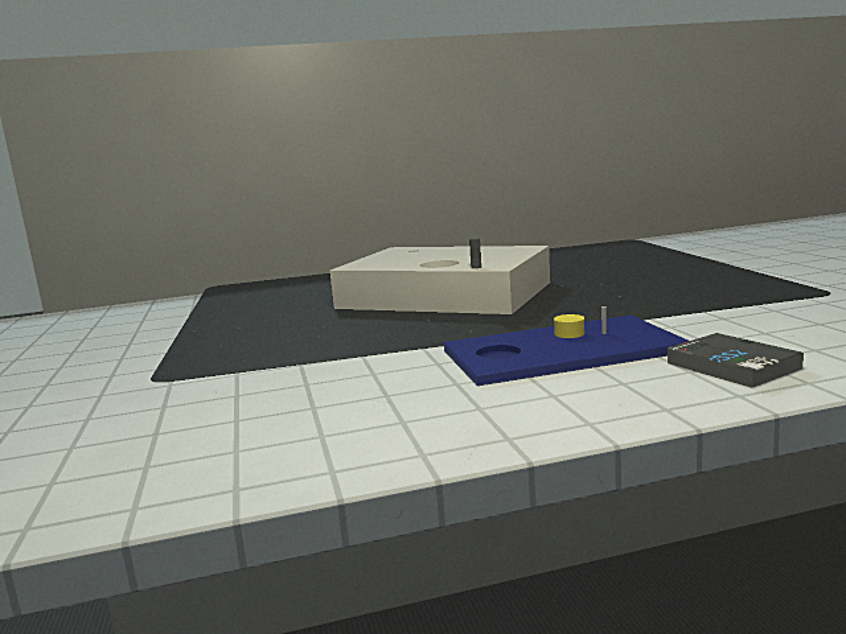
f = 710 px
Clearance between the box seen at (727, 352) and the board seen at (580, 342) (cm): 0.6 centimetres
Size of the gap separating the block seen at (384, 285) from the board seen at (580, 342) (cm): 8.7 centimetres
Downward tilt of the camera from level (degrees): 14 degrees
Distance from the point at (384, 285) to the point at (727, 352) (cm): 37.5 centimetres
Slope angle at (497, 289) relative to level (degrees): 90 degrees
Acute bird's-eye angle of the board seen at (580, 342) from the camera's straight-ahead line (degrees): 78 degrees
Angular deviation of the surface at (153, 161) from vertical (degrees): 0 degrees
